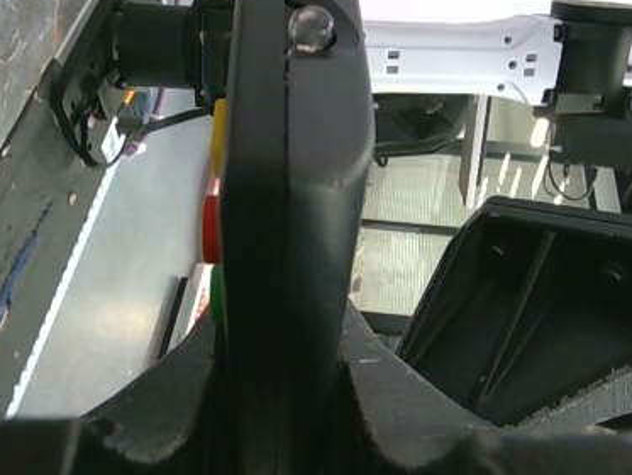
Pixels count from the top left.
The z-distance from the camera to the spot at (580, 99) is 0.502 meters.
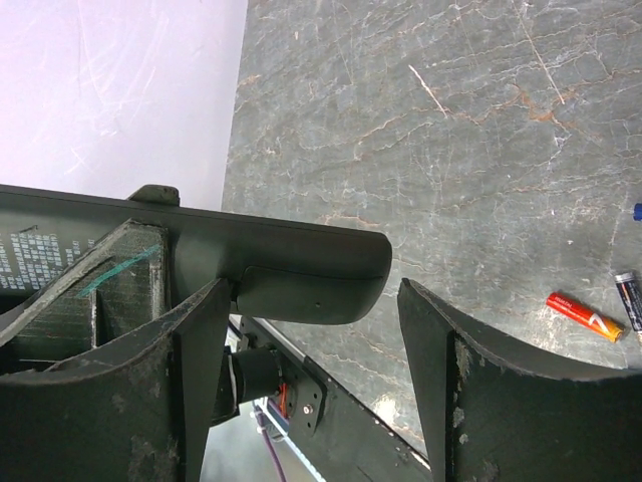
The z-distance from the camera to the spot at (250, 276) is 0.146 meters.
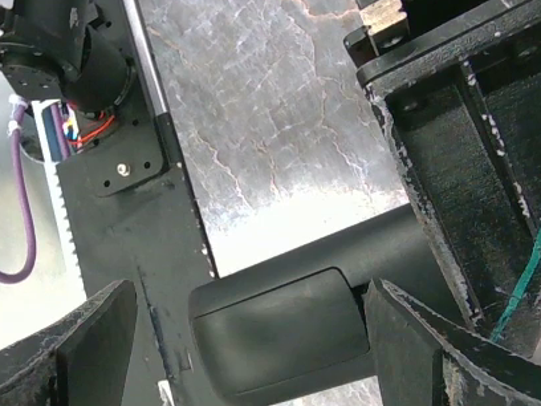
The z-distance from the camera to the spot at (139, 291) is 0.412 meters.
